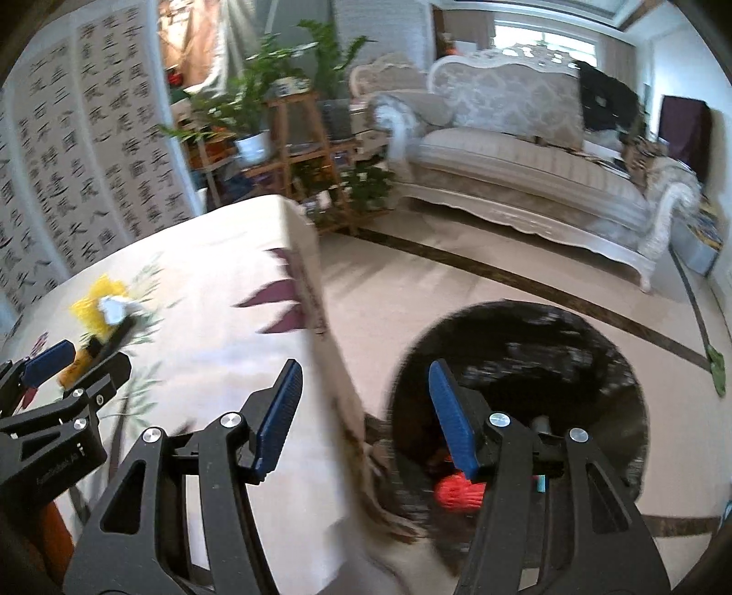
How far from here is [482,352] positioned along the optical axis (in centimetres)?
28.9

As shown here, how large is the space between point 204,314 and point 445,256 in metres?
1.204

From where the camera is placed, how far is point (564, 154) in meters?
0.995

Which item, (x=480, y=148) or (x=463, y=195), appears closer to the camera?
(x=480, y=148)

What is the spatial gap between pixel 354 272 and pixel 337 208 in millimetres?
428

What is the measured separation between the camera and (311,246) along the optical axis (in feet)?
1.702

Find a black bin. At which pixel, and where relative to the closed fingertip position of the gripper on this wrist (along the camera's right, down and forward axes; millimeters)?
(572, 357), offset (220, 30, 110)

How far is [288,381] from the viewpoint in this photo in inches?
3.93

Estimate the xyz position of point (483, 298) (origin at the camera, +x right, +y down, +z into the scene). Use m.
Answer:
(0.468, 0.012, 1.068)

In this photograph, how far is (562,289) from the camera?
1.052 metres

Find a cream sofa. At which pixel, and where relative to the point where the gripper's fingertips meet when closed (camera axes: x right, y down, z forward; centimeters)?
[526,165], offset (73.6, -63.6, 91.9)

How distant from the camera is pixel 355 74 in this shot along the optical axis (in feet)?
7.437

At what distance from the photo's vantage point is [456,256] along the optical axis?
1279 mm

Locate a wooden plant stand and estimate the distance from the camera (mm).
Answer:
[293, 137], 1105 mm

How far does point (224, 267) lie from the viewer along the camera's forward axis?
0.866 feet

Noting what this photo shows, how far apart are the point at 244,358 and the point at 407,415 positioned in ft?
0.471

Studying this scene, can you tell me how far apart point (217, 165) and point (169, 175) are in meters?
0.358

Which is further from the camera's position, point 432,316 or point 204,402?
point 432,316

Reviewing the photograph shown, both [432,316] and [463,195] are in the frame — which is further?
[463,195]

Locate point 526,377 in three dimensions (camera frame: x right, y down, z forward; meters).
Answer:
(0.165, 0.085, 0.249)
